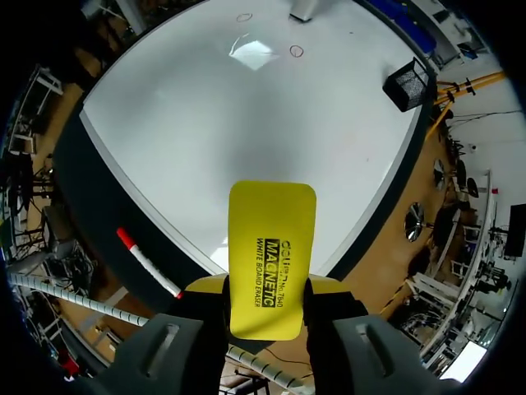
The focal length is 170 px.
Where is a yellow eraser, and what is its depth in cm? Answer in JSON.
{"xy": [271, 214], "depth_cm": 9.2}
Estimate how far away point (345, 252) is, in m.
0.24
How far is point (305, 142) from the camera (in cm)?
22.4
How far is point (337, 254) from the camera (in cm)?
24.1
